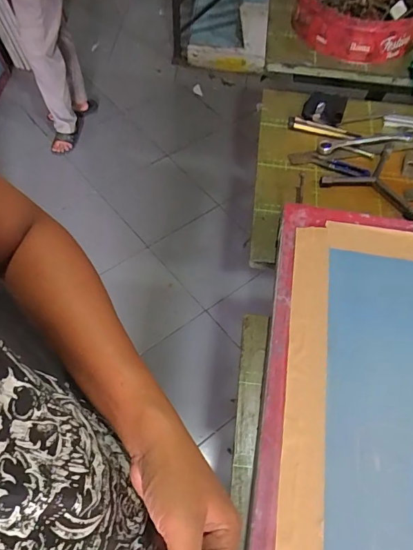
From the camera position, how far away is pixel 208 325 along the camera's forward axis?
5.087ft

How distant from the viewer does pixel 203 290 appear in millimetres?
1628

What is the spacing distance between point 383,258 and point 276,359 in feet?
0.706

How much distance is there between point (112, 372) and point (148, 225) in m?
1.530

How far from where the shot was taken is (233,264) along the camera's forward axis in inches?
66.28

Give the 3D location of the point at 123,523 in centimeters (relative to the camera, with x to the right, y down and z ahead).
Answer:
(-6.0, 18.0, 25.7)

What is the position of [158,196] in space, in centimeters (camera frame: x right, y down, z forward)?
(-21.9, -33.5, 188.2)

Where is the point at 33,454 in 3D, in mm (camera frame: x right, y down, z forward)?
(-101, 106, 216)

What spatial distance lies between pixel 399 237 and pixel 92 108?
1.977m

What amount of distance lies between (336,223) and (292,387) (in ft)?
0.845

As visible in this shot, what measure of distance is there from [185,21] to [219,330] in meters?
2.006

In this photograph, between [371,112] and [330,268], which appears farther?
[371,112]

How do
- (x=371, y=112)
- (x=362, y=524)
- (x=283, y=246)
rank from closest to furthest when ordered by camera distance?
1. (x=362, y=524)
2. (x=283, y=246)
3. (x=371, y=112)

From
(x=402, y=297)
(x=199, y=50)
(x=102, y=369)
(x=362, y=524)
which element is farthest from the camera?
(x=199, y=50)

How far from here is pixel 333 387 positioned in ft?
1.478

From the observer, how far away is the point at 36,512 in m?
0.201

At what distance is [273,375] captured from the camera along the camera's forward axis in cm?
45.1

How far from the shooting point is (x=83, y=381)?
1.022 ft

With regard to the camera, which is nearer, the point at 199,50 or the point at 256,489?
the point at 256,489

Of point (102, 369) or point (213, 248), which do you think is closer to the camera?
point (102, 369)

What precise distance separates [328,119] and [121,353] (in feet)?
2.043

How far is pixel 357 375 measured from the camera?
1.502 feet

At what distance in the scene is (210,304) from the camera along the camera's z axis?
1595 millimetres
